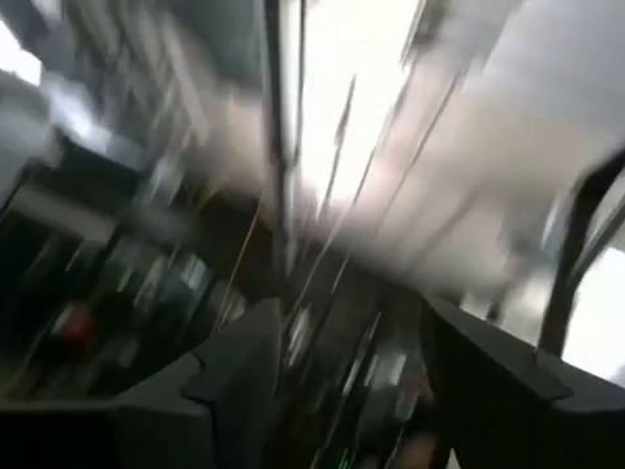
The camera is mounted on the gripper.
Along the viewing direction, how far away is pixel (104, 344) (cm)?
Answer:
358.4 cm
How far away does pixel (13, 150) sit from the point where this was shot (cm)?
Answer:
346.3 cm
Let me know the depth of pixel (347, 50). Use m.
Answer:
1.502 m
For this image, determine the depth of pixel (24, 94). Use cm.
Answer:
312.5 cm
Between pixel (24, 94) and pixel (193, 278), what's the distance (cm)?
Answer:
189.4 cm
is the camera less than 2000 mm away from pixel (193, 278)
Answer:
no
